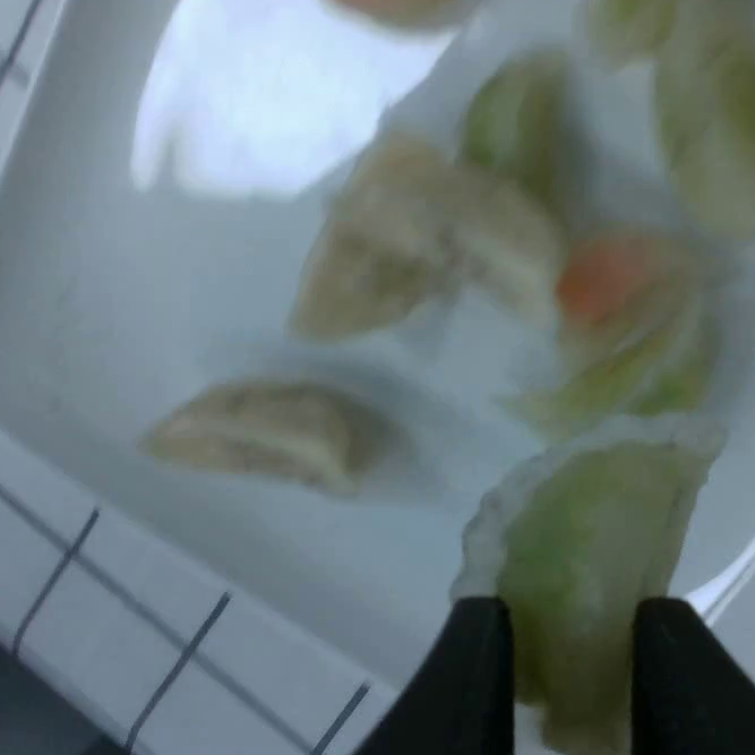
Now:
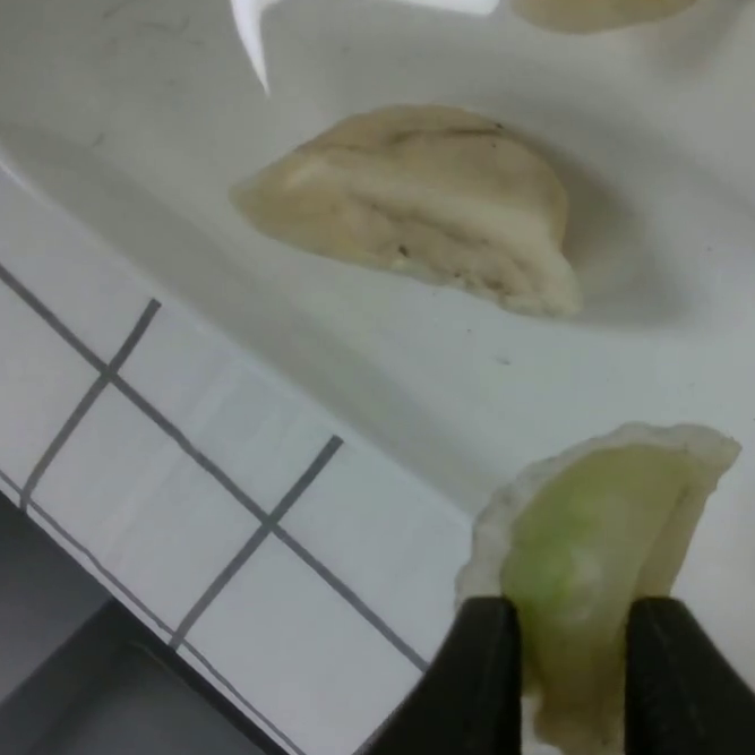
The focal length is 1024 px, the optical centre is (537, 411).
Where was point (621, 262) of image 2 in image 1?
[394, 461]
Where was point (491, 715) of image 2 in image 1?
on the gripper
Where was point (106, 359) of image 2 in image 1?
[68, 546]
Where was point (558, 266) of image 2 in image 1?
[338, 474]
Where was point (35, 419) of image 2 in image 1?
[21, 589]
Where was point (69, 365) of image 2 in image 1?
[43, 550]
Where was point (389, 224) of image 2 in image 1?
[236, 453]
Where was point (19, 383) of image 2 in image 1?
[10, 564]
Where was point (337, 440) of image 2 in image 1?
[228, 595]
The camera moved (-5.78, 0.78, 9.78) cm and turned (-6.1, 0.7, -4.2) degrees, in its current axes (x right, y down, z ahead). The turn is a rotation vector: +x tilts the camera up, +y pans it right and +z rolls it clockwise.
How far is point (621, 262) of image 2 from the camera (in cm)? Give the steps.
Same point in image 1: (394, 461)
Lens distortion: small
Without the rotation = (394, 461) rotated by (6.1, -0.7, 4.2) degrees = (382, 341)
Shift in x = 382 - 621 = -239 px
Pixels from centre = 382 - 537 = -155 px
Depth = (focal length · move right - pixels from centre · move ahead) / shift = (1024 · (-5.78) - (-155) · 9.78) / (-239) = (-5918.72 - (-1515.9)) / (-239) = -4402.82 / (-239) = 18.4 cm
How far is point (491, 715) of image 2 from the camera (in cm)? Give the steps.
Same point in image 1: it moves with the camera, so can't triangulate
Depth ≈ 8.9 cm
